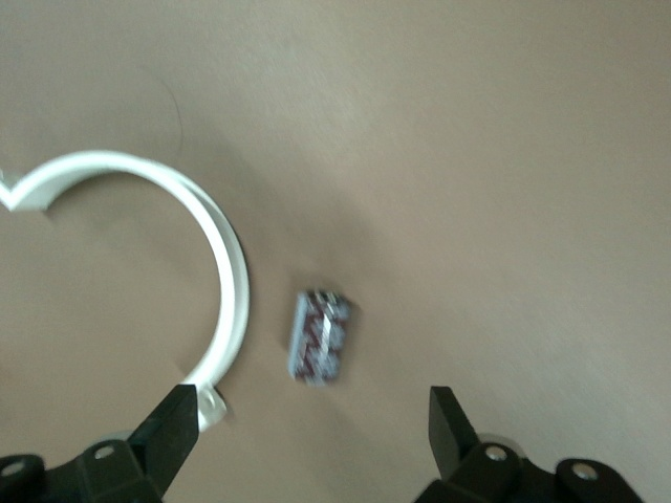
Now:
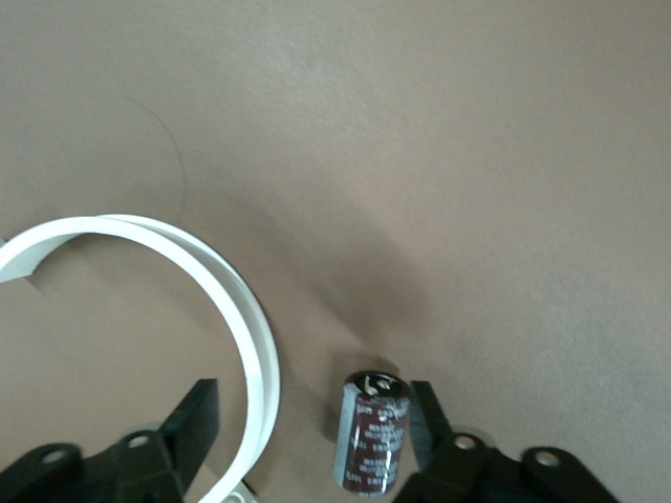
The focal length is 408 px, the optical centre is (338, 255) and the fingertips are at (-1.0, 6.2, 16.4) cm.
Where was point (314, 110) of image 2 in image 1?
[288, 83]
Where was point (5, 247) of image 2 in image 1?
[27, 178]
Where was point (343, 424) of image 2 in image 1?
[295, 325]
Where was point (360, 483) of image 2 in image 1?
[307, 373]
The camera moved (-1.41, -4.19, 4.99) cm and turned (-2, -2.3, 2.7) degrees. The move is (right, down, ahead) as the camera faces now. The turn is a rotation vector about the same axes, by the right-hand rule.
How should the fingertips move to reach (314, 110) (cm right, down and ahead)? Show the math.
In image 1: (288, 83)
Lens distortion: small
Corrected for the turn = (288, 83) rotated by (2, 2.3, -2.7) degrees = (295, 69)
Disparity in y = 69 - 110 = -41 px
Pixels from centre = 69 - 255 = -186 px
Depth = (focal length × move down - pixels from centre × move ahead) / disparity = (408 × (-4.19) - (-186) × 4.99) / (-41) = (-1709.52 - (-928.14)) / (-41) = -781.38 / (-41) = 19.1 cm
Right of the camera = (x - centre x) × depth / focal length = (314 - 338) × 19.1 / 408 = -1.1 cm
Down from the camera = (y - centre y) × depth / focal length = (110 - 255) × 19.1 / 408 = -6.8 cm
Offset = (right, down, depth) - fingertips = (-1.1, -6.8, 19.1) - (-1.0, 6.2, 16.4) = (-0.1, -13.0, 2.7) cm
Between the fingers? no
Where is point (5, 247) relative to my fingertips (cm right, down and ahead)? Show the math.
In image 1: (27, 178)
Lens distortion: small
Corrected for the turn = (27, 178) rotated by (2, 2.3, -2.7) degrees = (47, 180)
Disparity in y = 180 - 247 = -67 px
Pixels from centre = 180 - 255 = -75 px
Depth = (focal length × move down - pixels from centre × move ahead) / disparity = (408 × (-4.19) - (-75) × 4.99) / (-67) = (-1709.52 - (-374.25)) / (-67) = -1335.27 / (-67) = 19.9 cm
Right of the camera ≈ -16.4 cm
Down from the camera ≈ -0.4 cm
Offset = (right, down, depth) - fingertips = (-16.4, -0.4, 19.9) - (-1.0, 6.2, 16.4) = (-15.4, -6.6, 3.5) cm
Between the fingers? no
